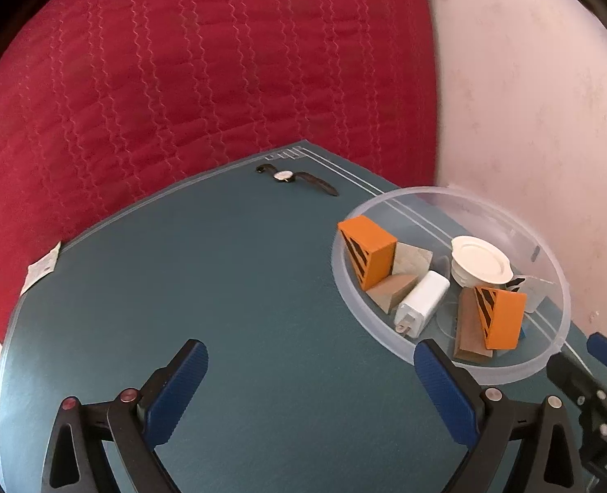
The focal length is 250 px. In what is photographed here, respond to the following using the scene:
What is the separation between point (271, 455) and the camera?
4.54 inches

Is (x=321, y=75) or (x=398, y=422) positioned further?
(x=321, y=75)

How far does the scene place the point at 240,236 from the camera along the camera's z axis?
0.982 feet

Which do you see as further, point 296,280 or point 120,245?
point 120,245

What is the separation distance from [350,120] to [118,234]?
576 millimetres

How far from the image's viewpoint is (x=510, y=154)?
51.8 cm

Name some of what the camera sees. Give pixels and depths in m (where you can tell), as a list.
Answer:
- filled bowl (556,266)
- teal mat (249,287): 0.233 m

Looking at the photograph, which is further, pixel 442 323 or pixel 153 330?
pixel 153 330

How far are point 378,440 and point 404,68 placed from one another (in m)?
0.80

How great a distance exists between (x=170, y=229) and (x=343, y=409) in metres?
0.33

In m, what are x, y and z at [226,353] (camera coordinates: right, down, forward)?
(-0.061, 0.083, 0.179)

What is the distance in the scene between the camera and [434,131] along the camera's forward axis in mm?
715

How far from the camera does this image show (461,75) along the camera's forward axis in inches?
21.38

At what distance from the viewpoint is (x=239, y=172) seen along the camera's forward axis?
462 millimetres

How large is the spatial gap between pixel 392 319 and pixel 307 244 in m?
0.13

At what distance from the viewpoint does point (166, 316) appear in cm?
21.5

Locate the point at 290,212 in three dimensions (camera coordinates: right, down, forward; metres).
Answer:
(-0.016, -0.044, 0.325)

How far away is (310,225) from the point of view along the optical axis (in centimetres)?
29.8
